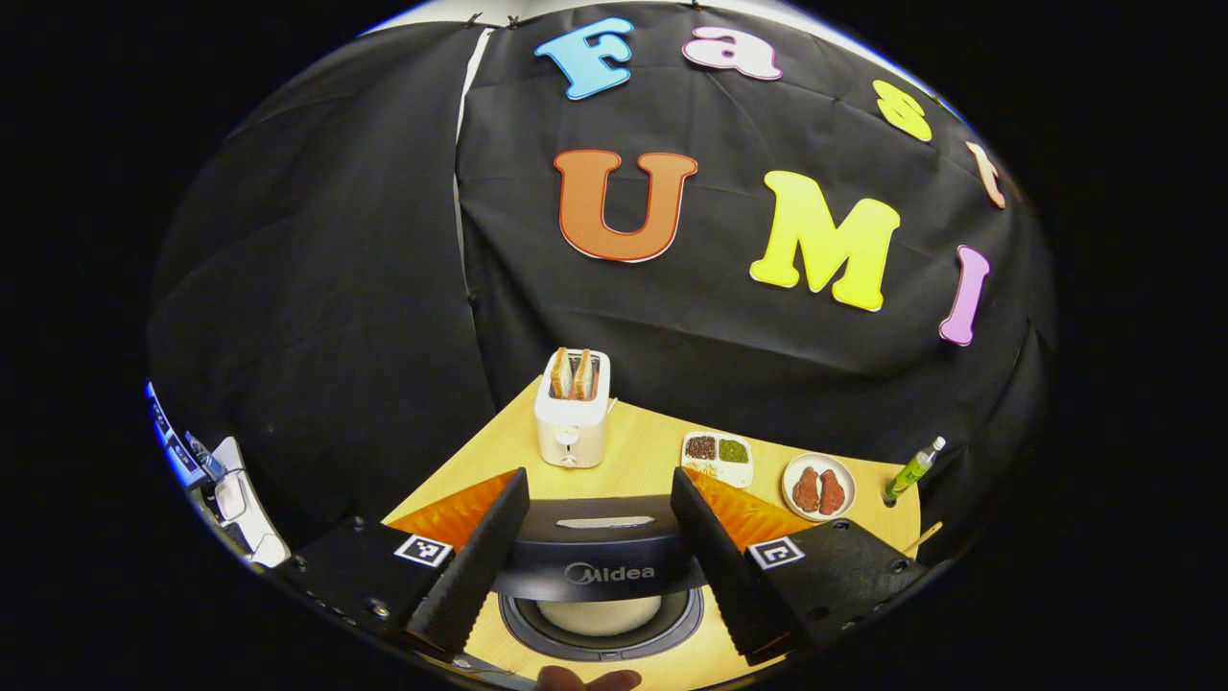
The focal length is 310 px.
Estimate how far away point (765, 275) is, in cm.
55.8
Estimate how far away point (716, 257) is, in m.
0.575
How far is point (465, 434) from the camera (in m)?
0.928
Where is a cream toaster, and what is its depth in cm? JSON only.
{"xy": [573, 416], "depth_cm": 43.0}
